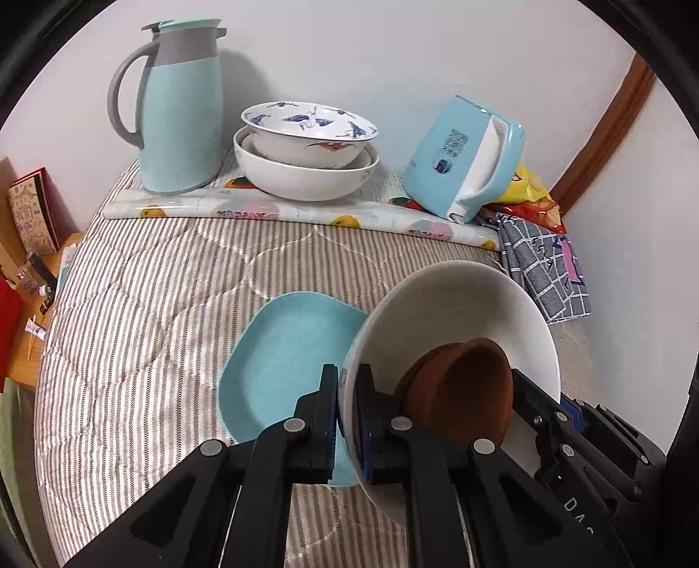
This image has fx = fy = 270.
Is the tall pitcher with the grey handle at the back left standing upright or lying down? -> It is standing upright.
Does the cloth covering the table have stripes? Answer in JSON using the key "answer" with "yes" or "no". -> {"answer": "yes"}
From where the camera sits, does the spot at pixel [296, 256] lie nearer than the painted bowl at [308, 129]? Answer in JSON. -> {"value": true}
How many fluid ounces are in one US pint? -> 16 fluid ounces
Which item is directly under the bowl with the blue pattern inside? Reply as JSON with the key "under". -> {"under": "a white bowl"}
